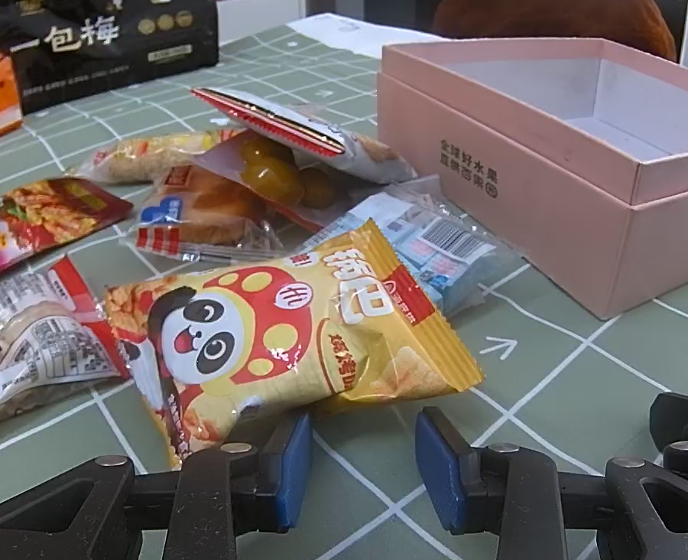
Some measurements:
In this picture, how far from the camera is the yellow panda chip bag at (286, 341) (millimeters)? Digits only.
Answer:
157
Say which is nearer to the lens: the red-edged cracker packet at (301, 138) or the surface at (667, 18).
Answer:
red-edged cracker packet at (301, 138)
Which is more close to camera, the table at (630, 395) or the maroon peanut packet at (3, 238)?
Answer:
table
What's the camera depth reading for the bread packet at (202, 211) (millimeters)? Digits only.
Answer:
245
